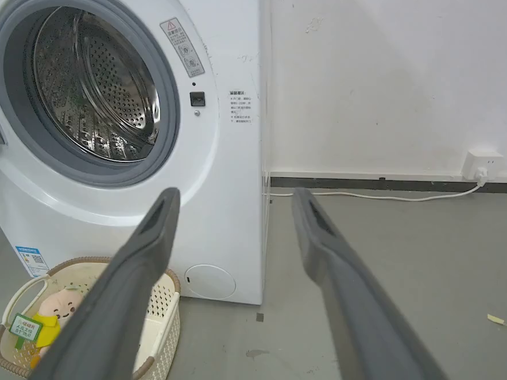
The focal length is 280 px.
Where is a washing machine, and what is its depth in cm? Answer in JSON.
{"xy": [65, 91], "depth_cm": 56.3}
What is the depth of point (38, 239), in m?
0.64
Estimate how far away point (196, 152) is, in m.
0.47
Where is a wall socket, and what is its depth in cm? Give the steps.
Location: (480, 158)
Opposite edges: (464, 165), (503, 165)
Apparent size = 503 − 464 = 39 px
True size ≈ 11.5 cm
Distance = focal length × true size / apparent size = 280 × 11.5 / 39 = 82.6 cm
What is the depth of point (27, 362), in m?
0.48
